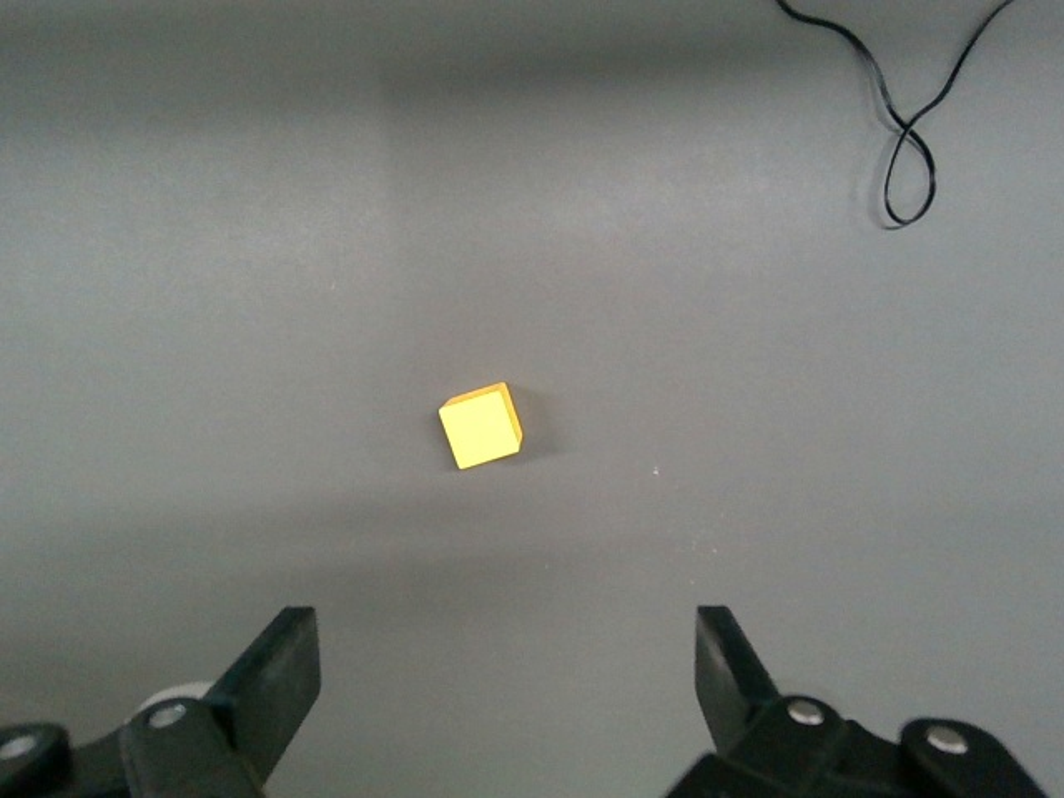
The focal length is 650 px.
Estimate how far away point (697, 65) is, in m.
0.49
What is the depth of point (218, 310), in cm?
53.2
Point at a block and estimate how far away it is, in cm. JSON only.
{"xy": [482, 424], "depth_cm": 49.5}
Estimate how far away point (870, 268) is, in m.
0.52
